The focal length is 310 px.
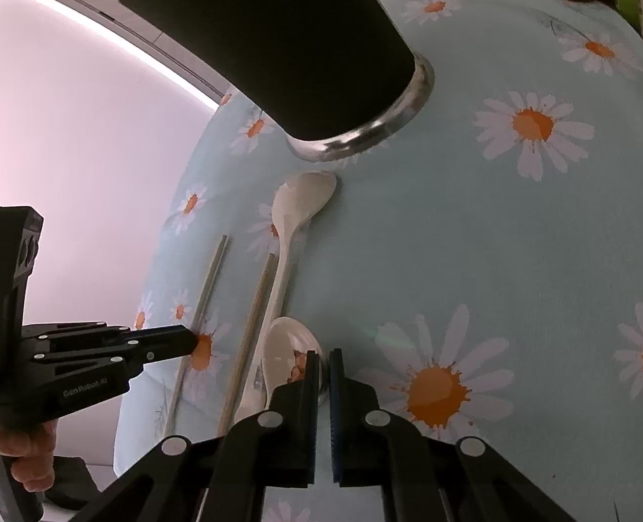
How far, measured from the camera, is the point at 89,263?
3.508 feet

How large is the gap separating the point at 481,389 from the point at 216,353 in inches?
6.14

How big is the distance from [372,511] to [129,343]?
15.9cm

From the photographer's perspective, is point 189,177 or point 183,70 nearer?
point 189,177

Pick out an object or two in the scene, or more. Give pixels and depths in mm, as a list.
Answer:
- chopstick (209,287): 213 mm
- black container (274,39): 116 mm

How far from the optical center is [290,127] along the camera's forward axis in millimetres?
185

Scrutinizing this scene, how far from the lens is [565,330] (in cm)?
8.1

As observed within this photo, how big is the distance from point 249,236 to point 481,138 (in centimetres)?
15.6

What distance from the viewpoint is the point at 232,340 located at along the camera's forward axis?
178 millimetres

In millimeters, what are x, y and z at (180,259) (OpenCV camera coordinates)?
(-128, -3, 260)

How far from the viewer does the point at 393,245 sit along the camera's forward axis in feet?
0.451

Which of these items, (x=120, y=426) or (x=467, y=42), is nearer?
(x=467, y=42)

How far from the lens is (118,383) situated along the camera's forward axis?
0.392ft

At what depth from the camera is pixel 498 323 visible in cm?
9.8

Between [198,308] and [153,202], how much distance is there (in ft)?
4.500

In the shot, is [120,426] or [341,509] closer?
[341,509]

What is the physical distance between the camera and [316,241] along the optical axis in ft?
0.546

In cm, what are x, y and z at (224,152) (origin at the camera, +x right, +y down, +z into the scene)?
(-9.7, -11.1, 28.6)
